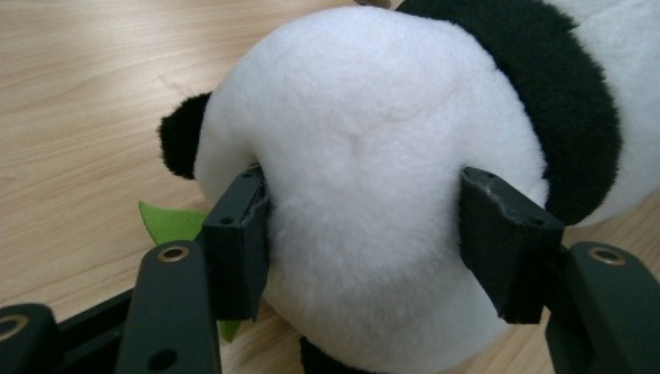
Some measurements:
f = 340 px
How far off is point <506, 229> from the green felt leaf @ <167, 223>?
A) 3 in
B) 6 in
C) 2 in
B
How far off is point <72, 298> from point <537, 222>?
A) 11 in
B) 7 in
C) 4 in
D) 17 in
B
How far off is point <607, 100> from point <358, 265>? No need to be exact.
4 in.
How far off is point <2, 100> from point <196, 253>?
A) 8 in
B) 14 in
A
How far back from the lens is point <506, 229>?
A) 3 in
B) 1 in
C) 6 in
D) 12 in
A
